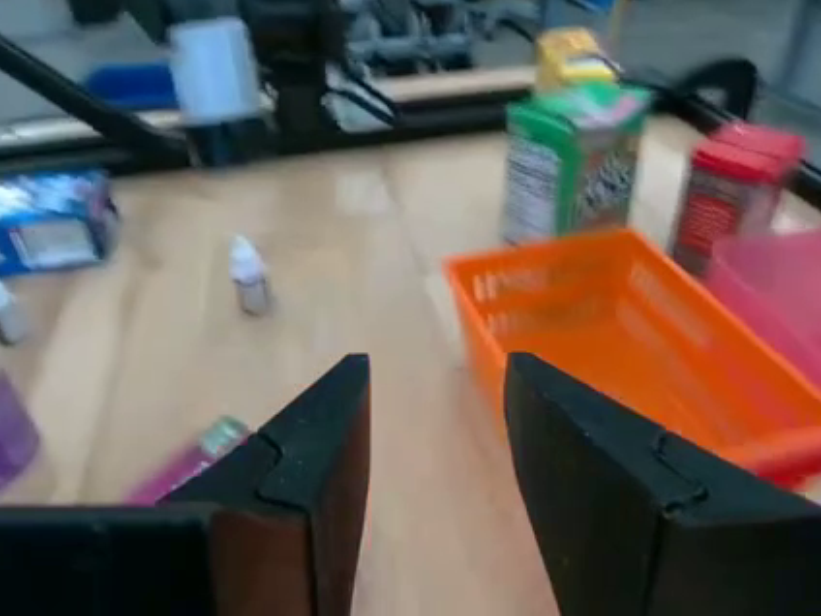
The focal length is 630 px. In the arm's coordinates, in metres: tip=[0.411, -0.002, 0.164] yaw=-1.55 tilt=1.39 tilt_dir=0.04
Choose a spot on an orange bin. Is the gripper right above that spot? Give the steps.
Orange bin: pixel (634, 336)
Going straight down, the gripper lands: below the picture
Offset right in the picture: about 0.123 m
Offset up in the picture: about 0.194 m
Picture right, in the arm's axes = (cos(yaw), sin(yaw)) = (cos(-1.55), sin(-1.55)) = (0.021, -1.000)
Picture up, in the arm's axes = (-sin(yaw), cos(yaw)) = (1.000, 0.021)
Move = offset right * picture right + offset up * picture up = 0.123 * (0.021, -1.000) + 0.194 * (1.000, 0.021) = (0.197, -0.119) m
Target = tip + move = (0.411, -0.002) + (0.197, -0.119) = (0.608, -0.121) m
Distance to move = sqrt(0.197^2 + (-0.119)^2) = 0.230 m
Lined up (within 0.02 m)? 0.230 >= 0.02, so no
